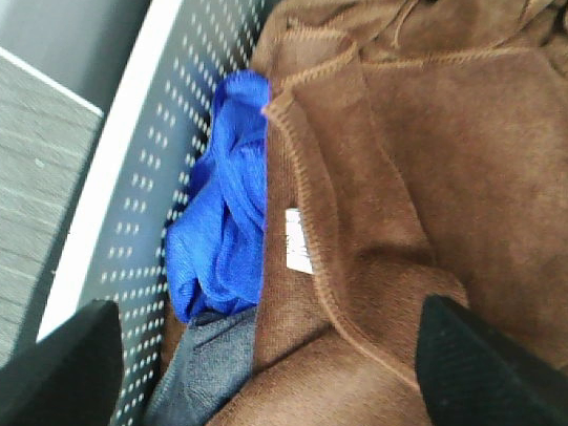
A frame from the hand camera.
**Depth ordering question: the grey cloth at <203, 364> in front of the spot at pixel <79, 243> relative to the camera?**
No

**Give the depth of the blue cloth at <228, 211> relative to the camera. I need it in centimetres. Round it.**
27 cm

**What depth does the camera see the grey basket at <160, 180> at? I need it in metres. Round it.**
0.24 m

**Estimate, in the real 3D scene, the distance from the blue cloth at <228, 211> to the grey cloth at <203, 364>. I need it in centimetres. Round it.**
8 cm

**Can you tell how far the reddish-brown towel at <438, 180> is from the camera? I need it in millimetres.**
260 mm

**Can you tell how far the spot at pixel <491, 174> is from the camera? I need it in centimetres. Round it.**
26 cm

